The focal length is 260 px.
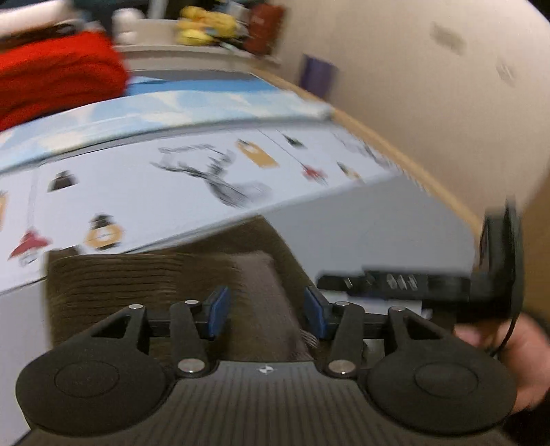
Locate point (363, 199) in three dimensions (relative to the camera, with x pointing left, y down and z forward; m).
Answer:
(-0.209, -0.062, 0.541)

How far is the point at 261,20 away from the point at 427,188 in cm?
139.9

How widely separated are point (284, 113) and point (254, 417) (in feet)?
2.95

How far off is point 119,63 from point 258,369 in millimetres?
899

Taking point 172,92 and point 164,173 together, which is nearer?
point 164,173

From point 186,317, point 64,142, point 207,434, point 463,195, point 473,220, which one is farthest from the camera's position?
point 463,195

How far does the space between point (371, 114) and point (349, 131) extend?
0.54 meters

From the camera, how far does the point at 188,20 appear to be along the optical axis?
1.12 metres

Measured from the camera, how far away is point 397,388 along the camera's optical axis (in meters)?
0.05

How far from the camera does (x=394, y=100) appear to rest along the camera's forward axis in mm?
1138

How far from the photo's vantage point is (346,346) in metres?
0.07

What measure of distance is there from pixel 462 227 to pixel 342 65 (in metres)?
1.17

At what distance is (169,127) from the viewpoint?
1.915ft

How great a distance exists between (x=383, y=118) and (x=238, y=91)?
81.0 centimetres

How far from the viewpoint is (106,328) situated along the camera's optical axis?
0.07 metres

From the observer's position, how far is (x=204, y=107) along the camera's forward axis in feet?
2.36

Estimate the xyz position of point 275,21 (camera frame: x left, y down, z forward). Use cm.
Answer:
(-4.2, -125.7, 118.5)

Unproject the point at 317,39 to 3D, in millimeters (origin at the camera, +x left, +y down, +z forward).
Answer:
(-297, -1145, 1233)

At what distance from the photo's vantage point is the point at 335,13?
1.10 m

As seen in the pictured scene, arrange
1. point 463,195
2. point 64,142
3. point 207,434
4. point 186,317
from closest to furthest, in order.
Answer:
point 207,434 → point 186,317 → point 64,142 → point 463,195

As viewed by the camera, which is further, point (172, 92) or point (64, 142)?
point (172, 92)

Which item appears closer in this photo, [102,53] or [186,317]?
[186,317]

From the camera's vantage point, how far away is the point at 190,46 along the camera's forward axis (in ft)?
3.55
